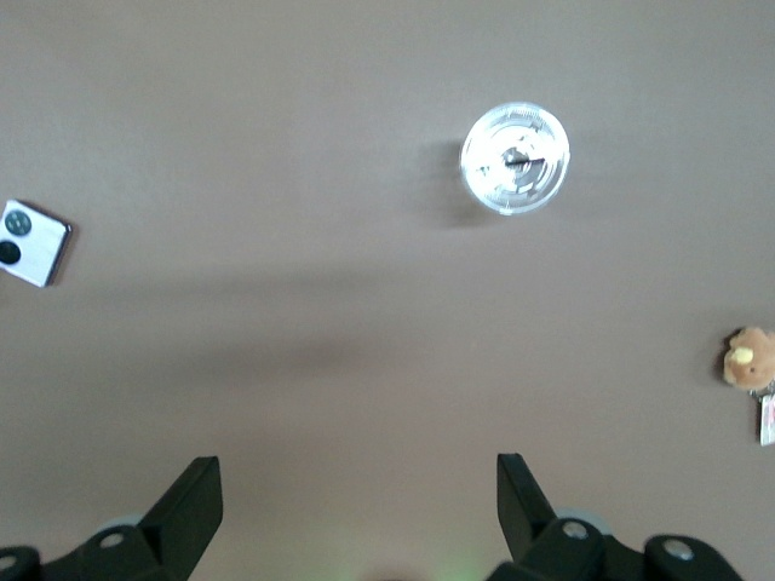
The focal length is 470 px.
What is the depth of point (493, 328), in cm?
59.7
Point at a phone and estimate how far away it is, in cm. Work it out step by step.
Location: (34, 243)
Edges: (16, 276), (42, 209)
Size in the image = √((42 − 16)² + (276 − 209)²) = 72 px
Actual size ≈ 9.3 cm
Distance from the camera = focal length × actual size / size in the image = 470 × 9.3 / 72 = 60.7 cm
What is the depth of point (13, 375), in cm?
62.2
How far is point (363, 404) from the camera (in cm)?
62.1
